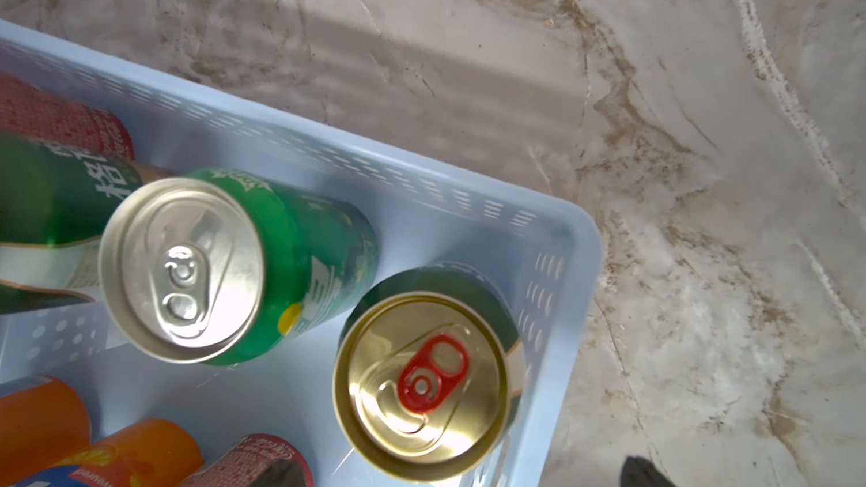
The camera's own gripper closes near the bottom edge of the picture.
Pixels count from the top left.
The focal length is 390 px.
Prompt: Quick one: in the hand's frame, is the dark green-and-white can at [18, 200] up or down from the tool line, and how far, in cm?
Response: Up 4.6 cm

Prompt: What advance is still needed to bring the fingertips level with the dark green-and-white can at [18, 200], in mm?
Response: Around 61 mm

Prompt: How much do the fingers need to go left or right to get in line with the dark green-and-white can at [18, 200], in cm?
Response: Left 15.0 cm

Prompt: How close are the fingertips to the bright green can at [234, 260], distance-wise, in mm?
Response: Around 91 mm

